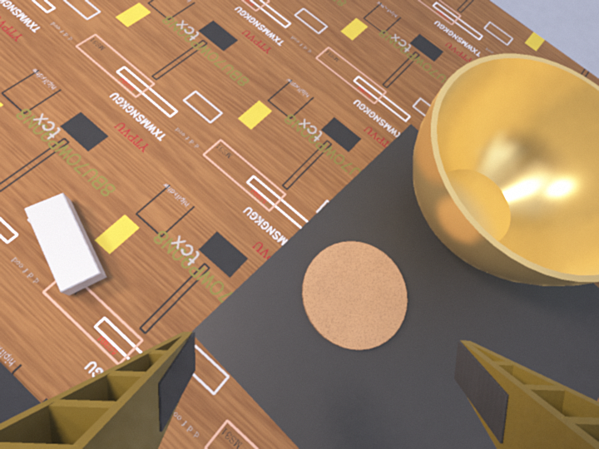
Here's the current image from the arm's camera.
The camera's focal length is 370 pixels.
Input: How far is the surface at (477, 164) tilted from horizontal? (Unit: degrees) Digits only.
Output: 43
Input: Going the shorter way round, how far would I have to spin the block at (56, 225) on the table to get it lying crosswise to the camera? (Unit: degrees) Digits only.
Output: 59
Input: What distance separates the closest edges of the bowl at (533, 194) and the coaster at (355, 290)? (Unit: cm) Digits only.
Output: 4.5
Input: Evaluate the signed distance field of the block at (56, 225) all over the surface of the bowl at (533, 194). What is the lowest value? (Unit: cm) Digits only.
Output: 26.0
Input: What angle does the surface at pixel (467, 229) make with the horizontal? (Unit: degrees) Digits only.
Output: 88
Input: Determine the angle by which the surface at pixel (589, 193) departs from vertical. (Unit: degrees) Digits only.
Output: 24
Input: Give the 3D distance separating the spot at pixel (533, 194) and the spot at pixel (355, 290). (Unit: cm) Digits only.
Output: 21.2
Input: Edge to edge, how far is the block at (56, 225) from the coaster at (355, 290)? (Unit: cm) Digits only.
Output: 16.2
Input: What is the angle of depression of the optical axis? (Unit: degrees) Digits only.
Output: 68
